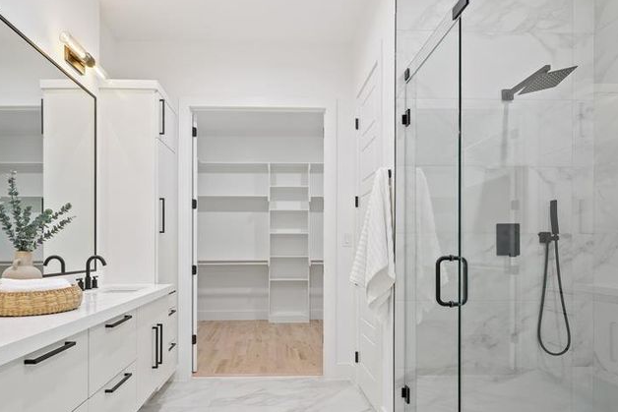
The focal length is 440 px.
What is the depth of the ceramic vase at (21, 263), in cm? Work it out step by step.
Endpoints: (1, 274), (42, 274)
Real span ≈ 18.5 cm
Span in the image = 42 − 1 = 41 px
Distance from the camera = focal length × real span / span in the image = 440 × 18.5 / 41 = 198.5 cm
